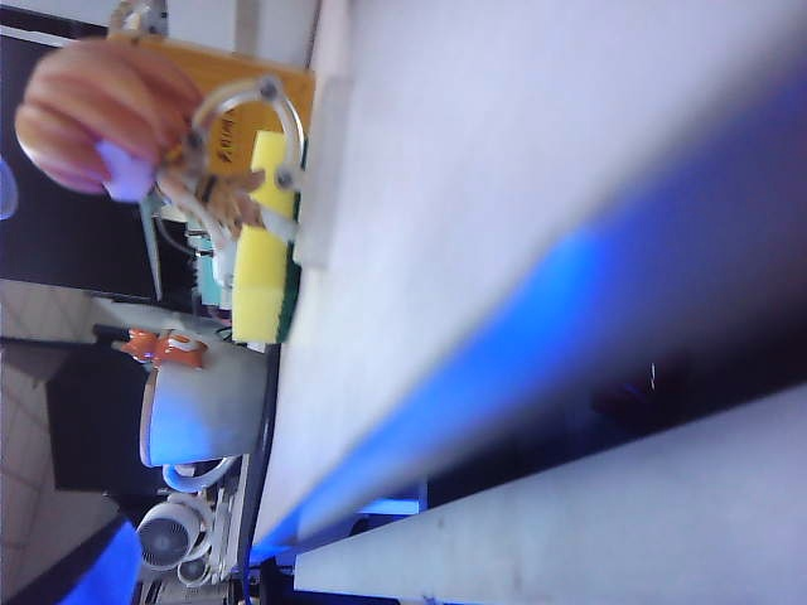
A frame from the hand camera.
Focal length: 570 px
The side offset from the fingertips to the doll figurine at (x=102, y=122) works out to 8 cm left.
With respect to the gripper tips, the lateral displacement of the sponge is 7 cm left.
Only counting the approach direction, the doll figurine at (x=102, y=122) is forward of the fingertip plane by 10 cm.
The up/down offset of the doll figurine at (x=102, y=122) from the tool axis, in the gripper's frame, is 4 cm up.
